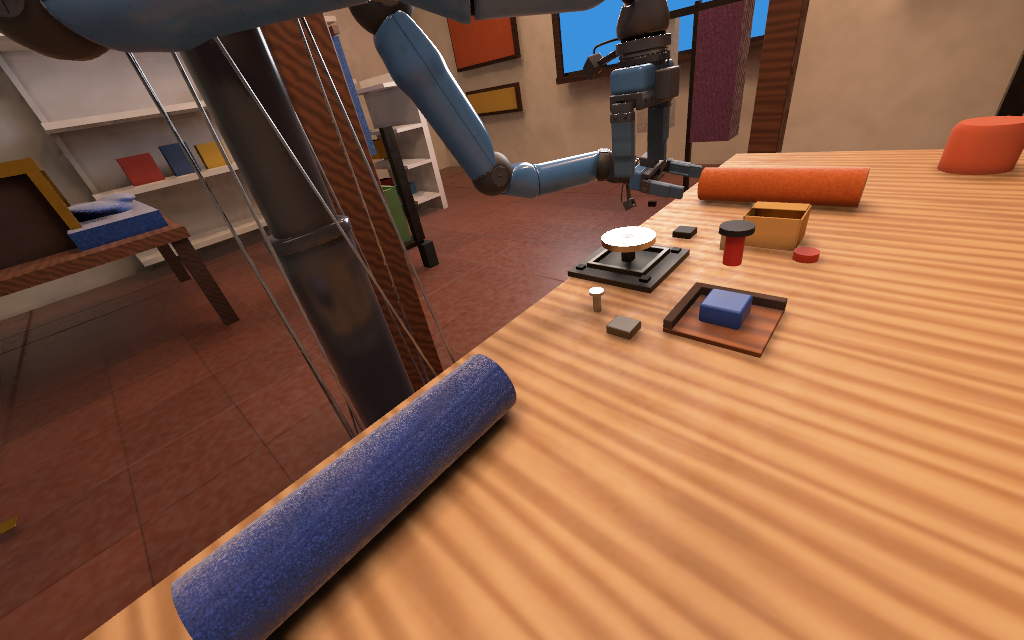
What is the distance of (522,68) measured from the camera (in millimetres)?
5858

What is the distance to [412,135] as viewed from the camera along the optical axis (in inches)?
189.19

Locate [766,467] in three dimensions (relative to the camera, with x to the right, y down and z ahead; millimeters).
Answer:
(364, 211, 550)

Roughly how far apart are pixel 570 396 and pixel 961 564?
19.94 inches

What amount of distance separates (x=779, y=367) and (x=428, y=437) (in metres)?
0.637

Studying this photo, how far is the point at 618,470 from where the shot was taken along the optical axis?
585mm

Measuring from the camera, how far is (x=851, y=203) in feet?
3.966

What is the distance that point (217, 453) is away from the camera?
187.2 cm

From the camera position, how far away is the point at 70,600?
136.2 centimetres

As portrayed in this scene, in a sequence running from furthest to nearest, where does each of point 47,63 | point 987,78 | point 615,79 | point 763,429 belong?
point 47,63 > point 987,78 > point 763,429 > point 615,79

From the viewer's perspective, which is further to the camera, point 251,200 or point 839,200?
point 251,200

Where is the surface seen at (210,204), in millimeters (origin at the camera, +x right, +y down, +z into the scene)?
(-4104, -1572, 5238)

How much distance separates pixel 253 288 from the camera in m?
3.757

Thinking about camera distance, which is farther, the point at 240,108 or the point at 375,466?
the point at 240,108

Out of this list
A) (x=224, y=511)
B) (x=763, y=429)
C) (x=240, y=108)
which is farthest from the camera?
(x=224, y=511)

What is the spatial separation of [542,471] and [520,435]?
84 mm

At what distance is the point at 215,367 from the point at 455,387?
2.729 m

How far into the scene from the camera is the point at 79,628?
127.4 cm

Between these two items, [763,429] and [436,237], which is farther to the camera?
[436,237]

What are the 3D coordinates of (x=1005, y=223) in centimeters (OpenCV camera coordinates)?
(128.3, -25.1, 100.0)

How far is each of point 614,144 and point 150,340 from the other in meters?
4.043

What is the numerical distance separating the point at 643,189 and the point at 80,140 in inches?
249.45

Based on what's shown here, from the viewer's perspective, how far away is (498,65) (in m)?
6.107
